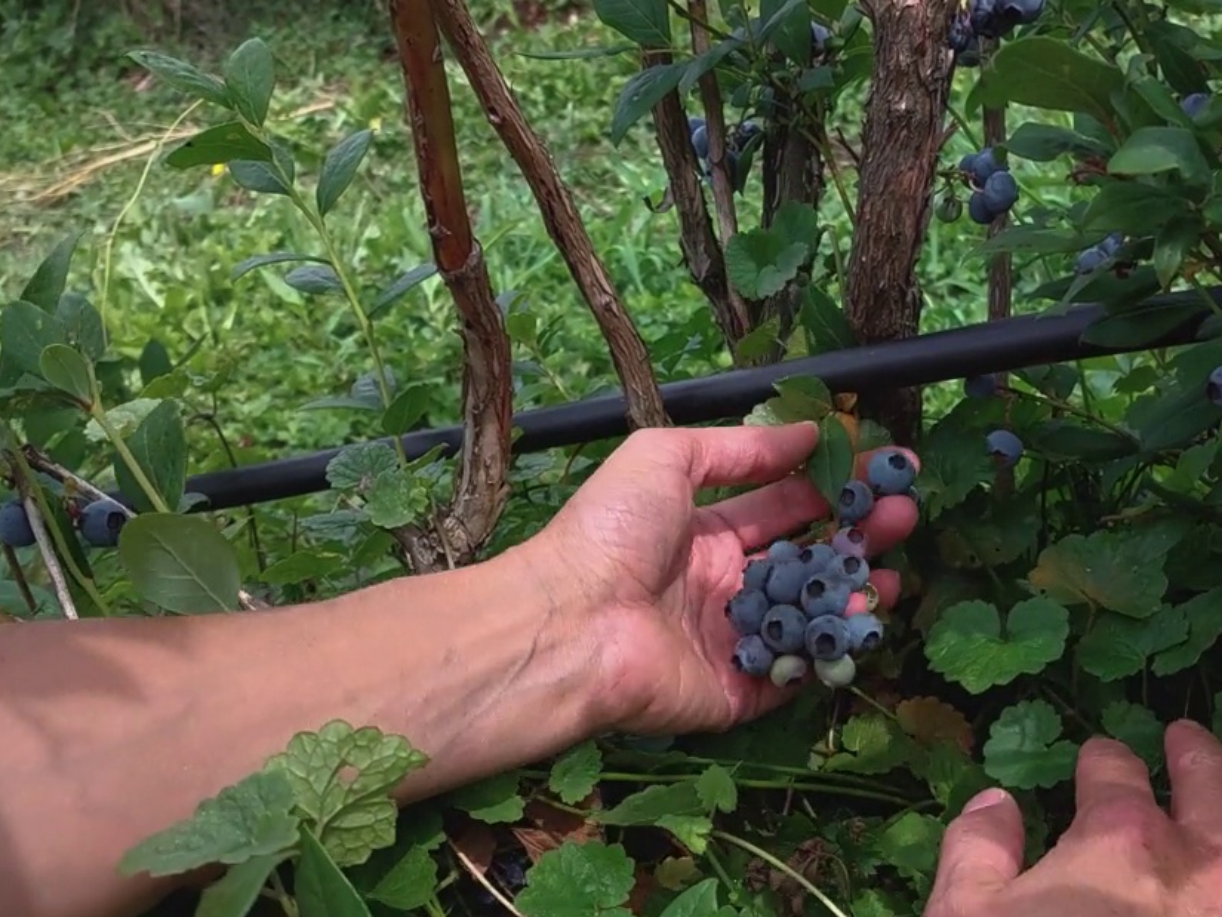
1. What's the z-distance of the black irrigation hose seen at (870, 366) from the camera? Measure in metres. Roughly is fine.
Roughly 0.80 m
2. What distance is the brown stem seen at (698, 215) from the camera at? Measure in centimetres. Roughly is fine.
Roughly 87 cm
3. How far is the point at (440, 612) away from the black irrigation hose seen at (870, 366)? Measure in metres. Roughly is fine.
Roughly 0.21 m
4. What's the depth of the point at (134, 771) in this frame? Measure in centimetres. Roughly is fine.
Roughly 66 cm
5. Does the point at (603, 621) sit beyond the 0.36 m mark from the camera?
Yes
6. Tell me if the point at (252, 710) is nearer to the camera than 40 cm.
No
